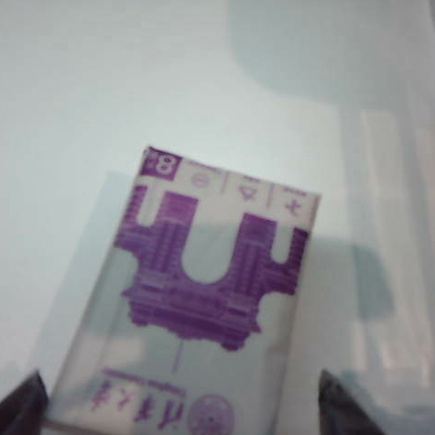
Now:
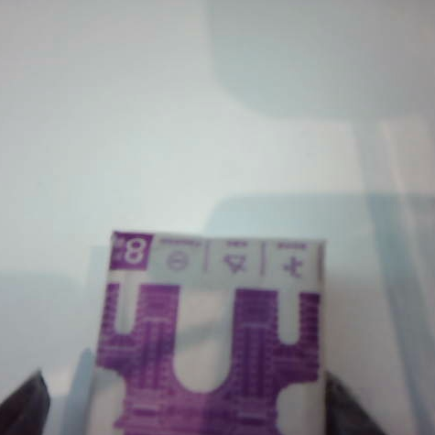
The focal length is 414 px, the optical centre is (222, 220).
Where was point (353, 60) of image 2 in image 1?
[341, 61]
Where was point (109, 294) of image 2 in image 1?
[136, 193]
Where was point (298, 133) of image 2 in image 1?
[291, 109]
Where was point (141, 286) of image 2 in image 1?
[166, 192]
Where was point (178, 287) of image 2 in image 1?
[197, 200]
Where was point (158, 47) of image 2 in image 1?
[179, 17]
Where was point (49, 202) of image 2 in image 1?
[65, 129]
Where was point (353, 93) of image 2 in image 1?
[339, 86]
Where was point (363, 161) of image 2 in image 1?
[341, 140]
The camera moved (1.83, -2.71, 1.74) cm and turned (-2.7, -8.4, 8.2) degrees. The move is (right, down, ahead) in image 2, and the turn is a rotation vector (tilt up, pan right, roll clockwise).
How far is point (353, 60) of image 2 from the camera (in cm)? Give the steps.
Match in image 1: (341, 61)
Lens distortion: small
With the camera's turn undone = (341, 61) rotated by (2.7, 8.4, -8.2) degrees = (385, 8)
Shift in y = 8 − 60 = -52 px
Pixels from centre = 8 − 220 = -212 px
Depth = (focal length × move down − pixels from centre × move ahead) ÷ shift = (414 × (-2.71) − (-212) × 1.74) ÷ (-52) = (-1121.94 − (-368.88)) ÷ (-52) = -753.06 ÷ (-52) = 14.5 cm
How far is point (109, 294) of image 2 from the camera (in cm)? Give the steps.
Match in image 1: (136, 193)
Lens distortion: small
With the camera's turn undone = (136, 193) rotated by (2.7, 8.4, -8.2) degrees = (193, 182)
Shift in y = 182 − 294 = -112 px
Pixels from centre = 182 − 220 = -38 px
Depth = (focal length × move down − pixels from centre × move ahead) ÷ shift = (414 × (-2.71) − (-38) × 1.74) ÷ (-112) = (-1121.94 − (-66.12)) ÷ (-112) = -1055.82 ÷ (-112) = 9.4 cm
